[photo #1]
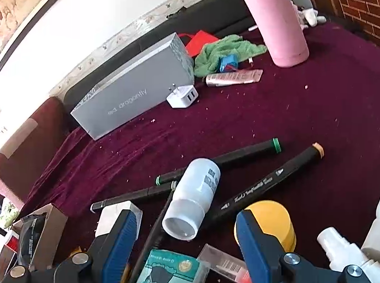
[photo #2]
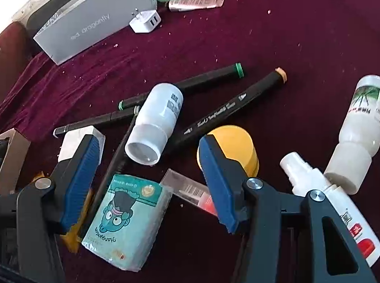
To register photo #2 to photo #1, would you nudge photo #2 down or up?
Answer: Down
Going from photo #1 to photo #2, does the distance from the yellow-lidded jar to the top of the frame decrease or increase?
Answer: Decrease
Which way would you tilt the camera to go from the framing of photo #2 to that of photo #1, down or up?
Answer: Up
